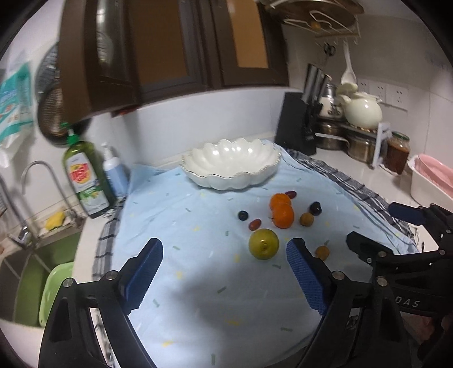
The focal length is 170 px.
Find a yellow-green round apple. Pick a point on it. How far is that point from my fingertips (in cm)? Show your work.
Where the fingertips would meet: at (224, 237), depth ≈ 13.1 cm
Yellow-green round apple: at (264, 243), depth ≈ 24.2 cm
Ahead = object depth − fingertip depth = 24.2 − 13.1 = 11.1 cm
Right of the fingertips ≈ 5.8 cm
Down from the fingertips ≈ 4.0 cm
Distance = √(ahead² + right² + down²) = √(11.1² + 5.8² + 4.0²) = 13.1 cm
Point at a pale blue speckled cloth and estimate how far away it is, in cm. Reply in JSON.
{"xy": [175, 226], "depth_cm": 34.7}
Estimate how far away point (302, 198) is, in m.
0.37
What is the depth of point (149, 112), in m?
0.47
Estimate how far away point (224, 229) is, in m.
0.33
